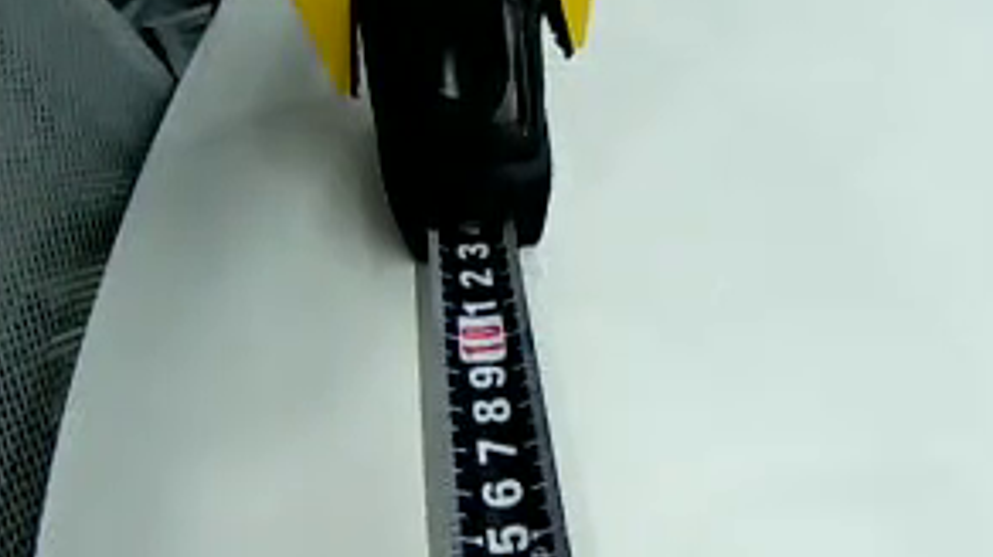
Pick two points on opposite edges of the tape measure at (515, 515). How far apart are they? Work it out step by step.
True span ≈ 2.2 cm
Opposite edges: (449, 524), (560, 510)
Span in pixels = √((560 - 449)² + (524 - 510)²) = 112 px
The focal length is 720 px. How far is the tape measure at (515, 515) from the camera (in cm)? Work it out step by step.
Distance = focal length · true span / span in pixels = 720 · 2.2 / 112 = 14.1 cm
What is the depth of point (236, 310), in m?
0.19
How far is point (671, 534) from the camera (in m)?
0.15
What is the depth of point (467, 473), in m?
0.15
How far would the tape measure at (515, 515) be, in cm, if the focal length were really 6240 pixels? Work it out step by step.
Distance = focal length · true span / span in pixels = 6240 · 2.2 / 112 = 122.6 cm
